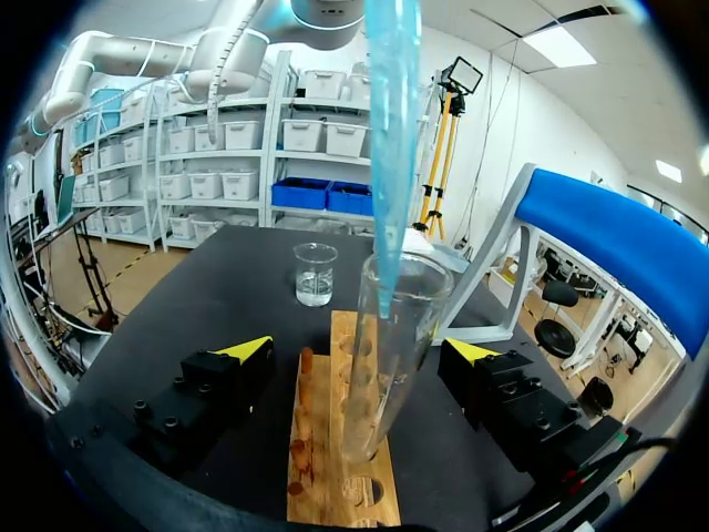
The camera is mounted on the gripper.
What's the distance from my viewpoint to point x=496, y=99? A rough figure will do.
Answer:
181 cm.
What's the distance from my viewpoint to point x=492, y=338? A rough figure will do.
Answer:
32 cm.
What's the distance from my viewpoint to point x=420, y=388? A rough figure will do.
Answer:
24 cm.
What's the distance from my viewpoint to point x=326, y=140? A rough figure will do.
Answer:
160 cm.
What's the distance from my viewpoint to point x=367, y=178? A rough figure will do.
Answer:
216 cm.
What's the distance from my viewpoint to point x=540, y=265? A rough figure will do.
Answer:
221 cm.
